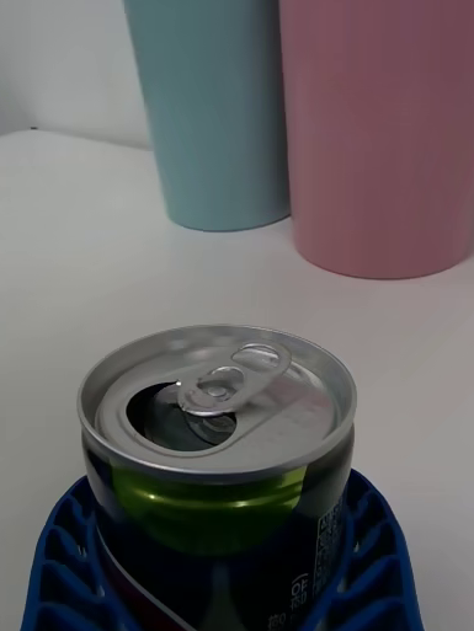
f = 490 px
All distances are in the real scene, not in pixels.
The distance separating the spot at pixel (x=416, y=231) and the spot at pixel (x=213, y=107) is roughly 19.5 cm.
The real-world distance between the spot at pixel (x=329, y=20) and the spot at pixel (x=10, y=397) is approximately 30.4 cm.
Depth-wise, the spot at pixel (x=416, y=231) exceeds the spot at pixel (x=329, y=20) by 6.0 cm.
Seen from the camera, the spot at pixel (x=398, y=422) lies at a depth of 25.8 cm.
The segment joining the spot at pixel (x=85, y=68) and the spot at pixel (x=378, y=154) has a length of 58.2 cm.
In this image, the depth of the spot at pixel (x=85, y=68) is roughly 72.2 cm.
